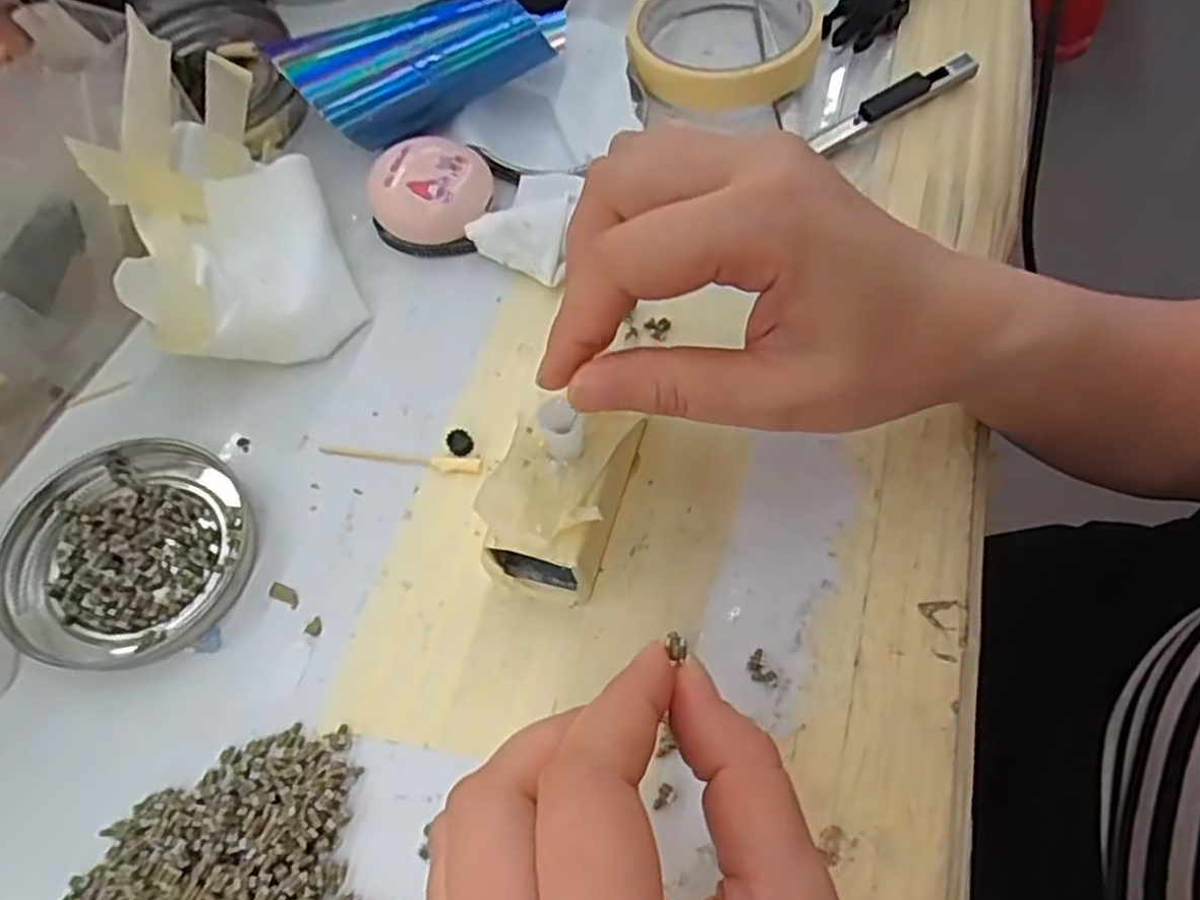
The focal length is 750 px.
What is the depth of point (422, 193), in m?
0.296
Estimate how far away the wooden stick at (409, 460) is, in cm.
27.1
